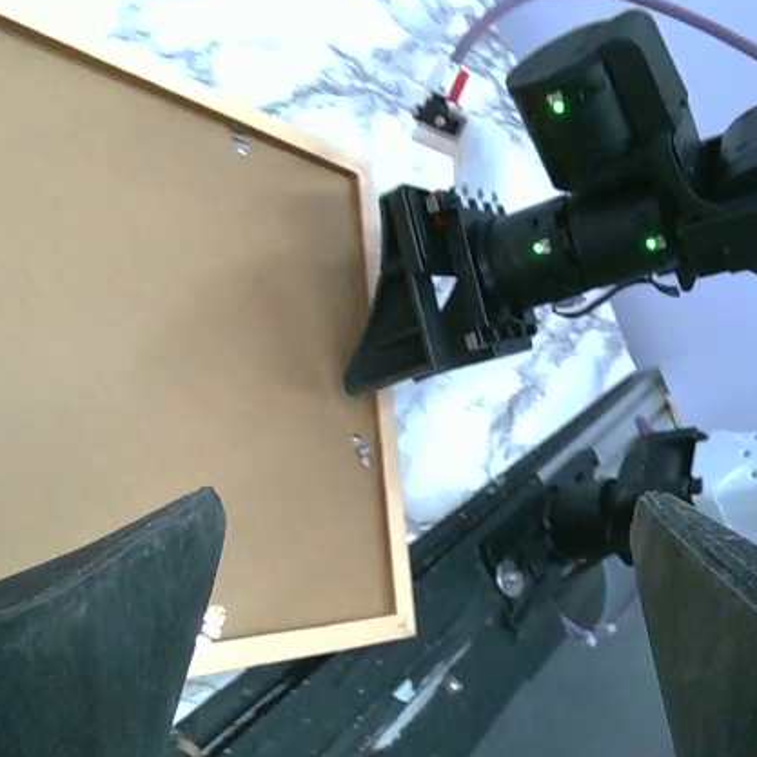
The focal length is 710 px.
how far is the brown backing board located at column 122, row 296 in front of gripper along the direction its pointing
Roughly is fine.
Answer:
About 0.21 metres along the axis.
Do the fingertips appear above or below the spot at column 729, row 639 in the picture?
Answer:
The fingertips appear above the spot at column 729, row 639 in the picture.
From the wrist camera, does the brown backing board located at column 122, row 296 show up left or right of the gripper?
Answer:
From what I can see, left.
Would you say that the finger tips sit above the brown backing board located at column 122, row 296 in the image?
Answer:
No.
